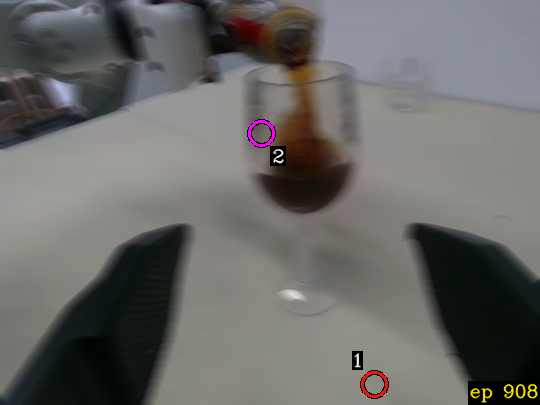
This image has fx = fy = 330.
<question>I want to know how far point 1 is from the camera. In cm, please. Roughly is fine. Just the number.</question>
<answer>21</answer>
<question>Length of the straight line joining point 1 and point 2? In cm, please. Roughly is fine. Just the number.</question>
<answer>17</answer>
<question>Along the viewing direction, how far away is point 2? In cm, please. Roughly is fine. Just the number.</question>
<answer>19</answer>
